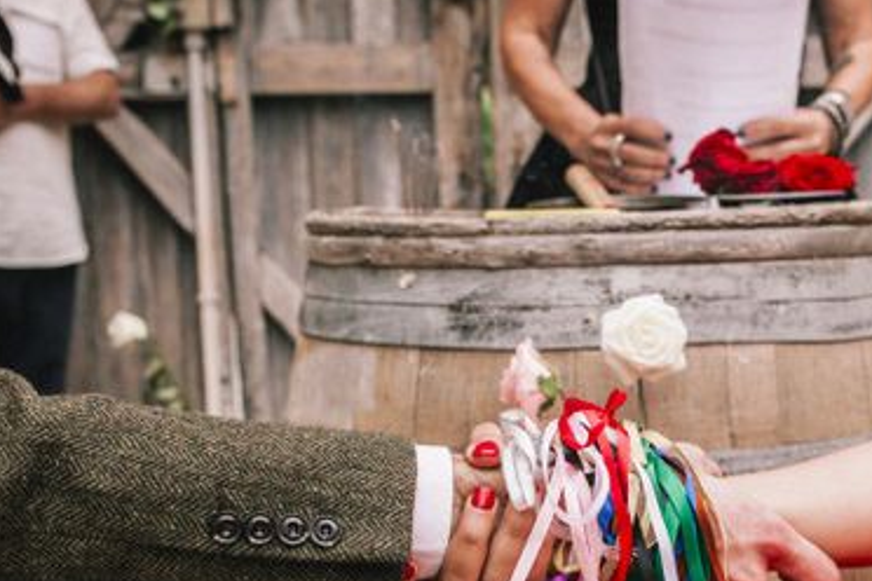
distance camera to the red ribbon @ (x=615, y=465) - 1.7 m
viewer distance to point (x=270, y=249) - 4.8 m
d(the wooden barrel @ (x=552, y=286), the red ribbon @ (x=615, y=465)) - 0.6 m
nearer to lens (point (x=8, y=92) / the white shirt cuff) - The white shirt cuff
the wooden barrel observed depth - 2.3 m
